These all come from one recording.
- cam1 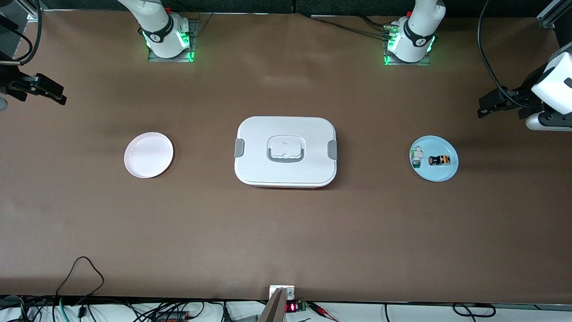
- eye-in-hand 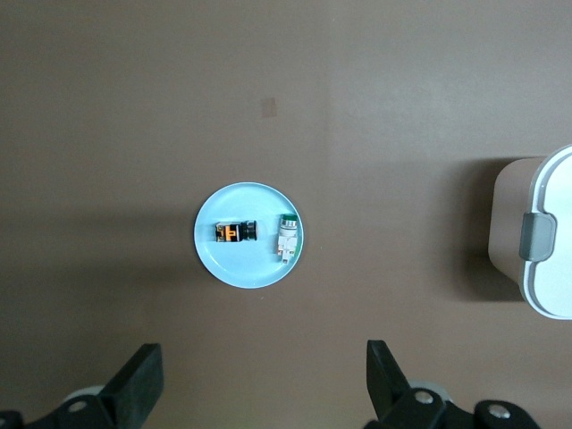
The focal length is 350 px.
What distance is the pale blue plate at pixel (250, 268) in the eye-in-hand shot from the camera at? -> The camera is separated from the pale blue plate at pixel (250, 268) in the eye-in-hand shot by 61.5 cm.
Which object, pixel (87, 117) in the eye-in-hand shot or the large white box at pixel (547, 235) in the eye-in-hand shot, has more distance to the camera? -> Of pixel (87, 117) in the eye-in-hand shot and the large white box at pixel (547, 235) in the eye-in-hand shot, the one farther from the camera is pixel (87, 117) in the eye-in-hand shot.
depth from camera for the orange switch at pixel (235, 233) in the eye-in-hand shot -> Seen from the camera, the orange switch at pixel (235, 233) in the eye-in-hand shot lies at a depth of 57.1 cm.
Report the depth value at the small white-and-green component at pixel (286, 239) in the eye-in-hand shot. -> The distance from the camera to the small white-and-green component at pixel (286, 239) in the eye-in-hand shot is 57.1 cm.
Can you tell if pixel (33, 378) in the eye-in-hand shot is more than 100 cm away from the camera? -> no
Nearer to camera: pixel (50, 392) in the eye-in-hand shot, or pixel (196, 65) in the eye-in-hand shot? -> Of pixel (50, 392) in the eye-in-hand shot and pixel (196, 65) in the eye-in-hand shot, the camera is closer to pixel (196, 65) in the eye-in-hand shot.
